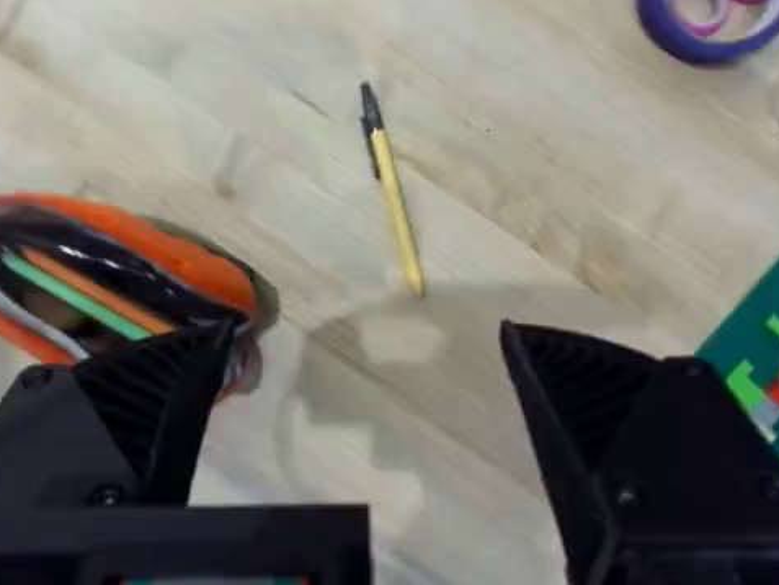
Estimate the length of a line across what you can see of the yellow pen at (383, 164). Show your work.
True size ≈ 14.8 cm
Edges: (363, 84), (416, 294)
Size in pixels = √((416 - 363)² + (294 - 84)²) = 217 px
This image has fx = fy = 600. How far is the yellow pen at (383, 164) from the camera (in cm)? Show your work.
Depth = focal length × true size / size in pixels = 600 × 14.8 / 217 = 40.9 cm
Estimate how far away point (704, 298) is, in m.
0.403
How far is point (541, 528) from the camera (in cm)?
40.5
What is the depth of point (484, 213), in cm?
41.0
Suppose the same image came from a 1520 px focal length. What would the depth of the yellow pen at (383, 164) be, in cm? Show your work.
Depth = focal length × true size / size in pixels = 1520 × 14.8 / 217 = 103.7 cm
